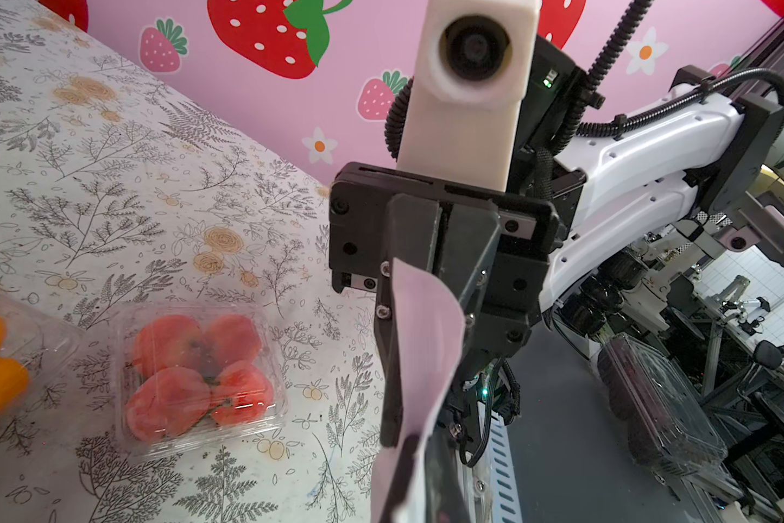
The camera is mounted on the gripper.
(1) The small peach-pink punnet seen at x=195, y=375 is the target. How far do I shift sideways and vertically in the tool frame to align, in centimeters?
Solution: left: 15.1, down: 9.2
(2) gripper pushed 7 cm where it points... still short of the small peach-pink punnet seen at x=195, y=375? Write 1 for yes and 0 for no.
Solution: 1
